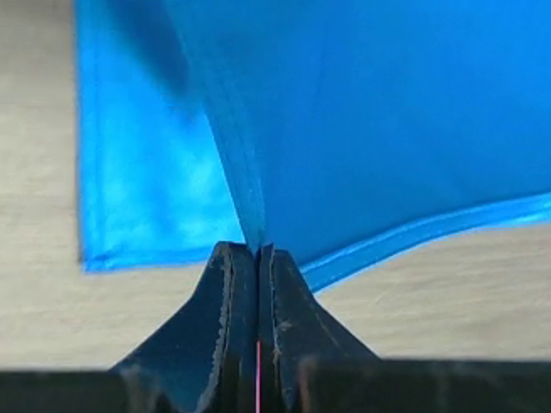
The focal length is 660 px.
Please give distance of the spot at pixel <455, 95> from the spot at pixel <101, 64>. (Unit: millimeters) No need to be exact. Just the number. 146
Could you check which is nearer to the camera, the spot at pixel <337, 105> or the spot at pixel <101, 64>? spot at pixel <101, 64>
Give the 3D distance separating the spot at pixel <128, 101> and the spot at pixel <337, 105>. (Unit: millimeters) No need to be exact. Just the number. 80
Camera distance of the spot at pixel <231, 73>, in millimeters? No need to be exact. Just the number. 217
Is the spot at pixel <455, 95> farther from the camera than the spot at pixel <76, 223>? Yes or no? Yes.
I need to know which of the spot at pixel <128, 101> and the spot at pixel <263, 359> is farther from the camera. spot at pixel <128, 101>
